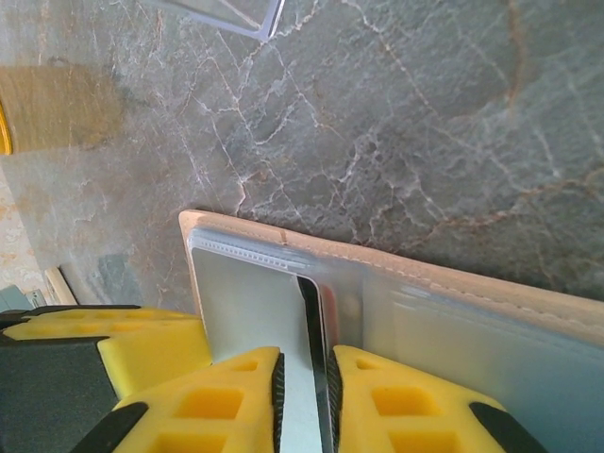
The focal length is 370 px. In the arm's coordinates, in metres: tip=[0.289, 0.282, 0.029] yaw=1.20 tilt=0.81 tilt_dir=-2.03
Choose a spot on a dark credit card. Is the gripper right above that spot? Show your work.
Dark credit card: at (312, 311)
Spot straight below the gripper: (320, 353)
Gap right in the picture ≈ -0.003 m
Gap up in the picture ≈ 0.012 m
Picture right, in the arm's axes = (cos(yaw), sin(yaw)) = (cos(1.20), sin(1.20)) = (0.362, 0.932)
Picture up, in the arm's axes = (-sin(yaw), cos(yaw)) = (-0.932, 0.362)
Move = gap right × picture right + gap up × picture up = -0.003 × (0.362, 0.932) + 0.012 × (-0.932, 0.362) = (-0.012, 0.002) m
New position = tip + move = (0.289, 0.282) + (-0.012, 0.002) = (0.277, 0.284) m
Length of the move = √((-0.012)² + 0.002²) = 0.012 m
Lined up (within 0.02 m)? 0.012 < 0.02, so yes
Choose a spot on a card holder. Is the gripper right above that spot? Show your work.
Card holder: at (425, 274)
Spot straight below the gripper: (320, 353)
Gap right in the picture ≈ 0.023 m
Gap up in the picture ≈ 0.032 m
Picture right, in the arm's axes = (cos(yaw), sin(yaw)) = (cos(1.20), sin(1.20)) = (0.362, 0.932)
Picture up, in the arm's axes = (-sin(yaw), cos(yaw)) = (-0.932, 0.362)
Move = gap right × picture right + gap up × picture up = 0.023 × (0.362, 0.932) + 0.032 × (-0.932, 0.362) = (-0.021, 0.033) m
New position = tip + move = (0.289, 0.282) + (-0.021, 0.033) = (0.268, 0.315) m
Length of the move = √((-0.021)² + 0.033²) = 0.039 m
Lined up (within 0.02 m)? 0.039 ≥ 0.02, so no
